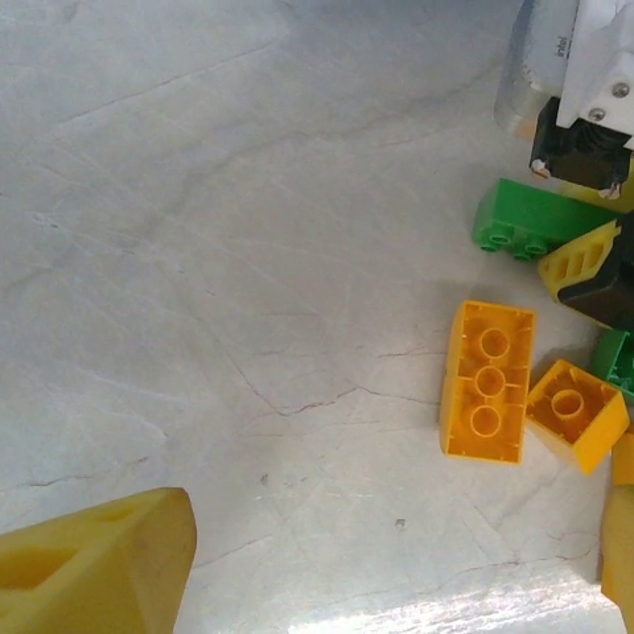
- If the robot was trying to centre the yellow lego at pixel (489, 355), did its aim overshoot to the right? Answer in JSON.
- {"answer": "no"}
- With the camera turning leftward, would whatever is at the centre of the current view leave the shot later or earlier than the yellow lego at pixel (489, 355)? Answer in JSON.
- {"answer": "later"}
